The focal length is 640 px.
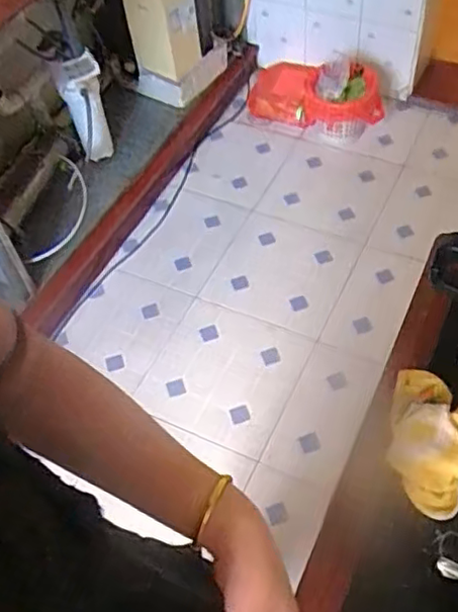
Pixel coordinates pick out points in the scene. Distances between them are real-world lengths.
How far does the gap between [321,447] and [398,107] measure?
1254 millimetres

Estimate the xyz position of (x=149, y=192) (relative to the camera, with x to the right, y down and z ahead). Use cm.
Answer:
(-24.2, -34.5, 195.9)

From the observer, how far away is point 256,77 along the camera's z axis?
2.127 meters

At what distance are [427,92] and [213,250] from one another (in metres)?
1.262

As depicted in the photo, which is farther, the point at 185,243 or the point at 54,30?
the point at 185,243

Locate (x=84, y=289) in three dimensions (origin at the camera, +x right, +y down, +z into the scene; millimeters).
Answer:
(-406, -45, 1818)

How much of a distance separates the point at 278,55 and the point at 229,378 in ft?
3.914

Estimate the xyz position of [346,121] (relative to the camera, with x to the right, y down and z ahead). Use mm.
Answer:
(372, -582, 1997)

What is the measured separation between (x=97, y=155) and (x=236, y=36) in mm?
678

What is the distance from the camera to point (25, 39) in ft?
5.485

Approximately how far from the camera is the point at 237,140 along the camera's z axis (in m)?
2.102

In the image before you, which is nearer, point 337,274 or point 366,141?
point 337,274

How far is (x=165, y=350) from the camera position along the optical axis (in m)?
1.661

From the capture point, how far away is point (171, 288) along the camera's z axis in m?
1.775

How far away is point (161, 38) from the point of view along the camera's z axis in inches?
72.42

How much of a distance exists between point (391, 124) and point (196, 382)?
111.7 cm

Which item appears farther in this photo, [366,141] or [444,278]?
[366,141]

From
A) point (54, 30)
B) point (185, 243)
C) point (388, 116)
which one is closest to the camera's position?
point (54, 30)

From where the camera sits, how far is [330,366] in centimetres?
160.1

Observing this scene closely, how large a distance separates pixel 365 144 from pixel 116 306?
93.7 centimetres

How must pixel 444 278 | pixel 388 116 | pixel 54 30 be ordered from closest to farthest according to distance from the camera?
pixel 444 278, pixel 54 30, pixel 388 116

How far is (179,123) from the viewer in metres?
2.019

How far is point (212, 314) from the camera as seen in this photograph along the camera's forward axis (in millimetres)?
1721
